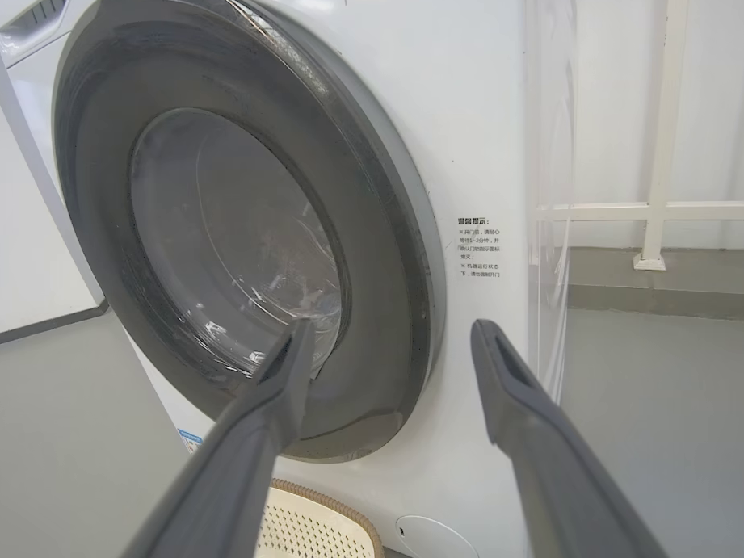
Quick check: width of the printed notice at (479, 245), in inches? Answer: 1.1 inches, roughly.
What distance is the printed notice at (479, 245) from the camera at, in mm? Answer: The camera is 268 millimeters from the printed notice at (479, 245).
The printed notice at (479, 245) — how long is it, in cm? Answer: Approximately 4.4 centimeters.
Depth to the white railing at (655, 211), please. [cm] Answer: The camera is 84.2 centimeters from the white railing at (655, 211).
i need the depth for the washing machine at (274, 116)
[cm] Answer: Roughly 26.1 centimeters.
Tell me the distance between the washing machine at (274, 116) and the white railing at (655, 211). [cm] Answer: I'd say 88.0 centimeters.
